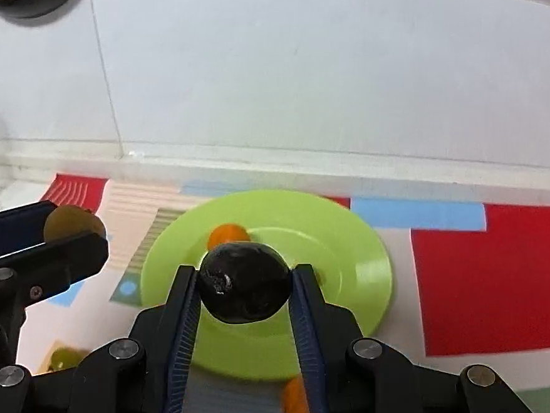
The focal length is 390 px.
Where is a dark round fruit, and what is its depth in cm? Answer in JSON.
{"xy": [243, 282], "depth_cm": 11.1}
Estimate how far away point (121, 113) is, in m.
0.433
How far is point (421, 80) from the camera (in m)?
0.339
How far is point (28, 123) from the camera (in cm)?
47.4
